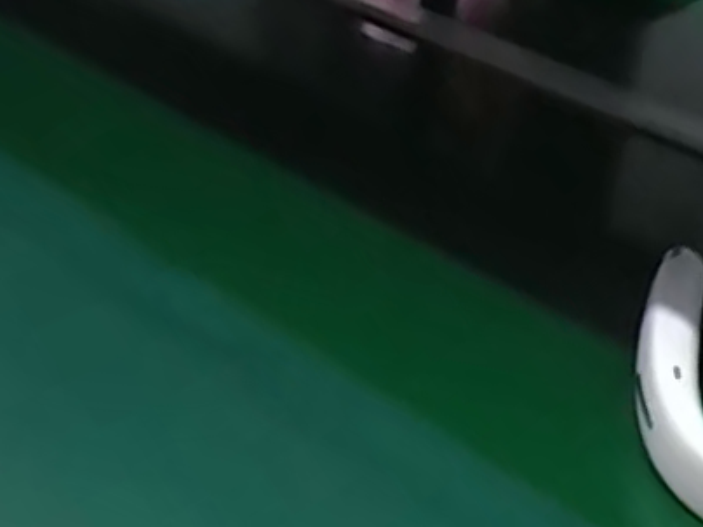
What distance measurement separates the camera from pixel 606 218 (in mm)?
1978

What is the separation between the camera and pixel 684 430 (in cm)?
49.0

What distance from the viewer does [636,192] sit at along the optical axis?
1.885 meters

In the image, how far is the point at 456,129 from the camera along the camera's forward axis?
193.4 centimetres

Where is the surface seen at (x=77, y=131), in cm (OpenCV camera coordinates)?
(-24.6, -12.2, 97.6)

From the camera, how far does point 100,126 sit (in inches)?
38.14

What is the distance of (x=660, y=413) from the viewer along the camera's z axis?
0.500 meters

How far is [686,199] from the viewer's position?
1841mm

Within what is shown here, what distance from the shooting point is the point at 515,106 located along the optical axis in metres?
1.897

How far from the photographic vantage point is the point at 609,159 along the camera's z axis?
1961mm
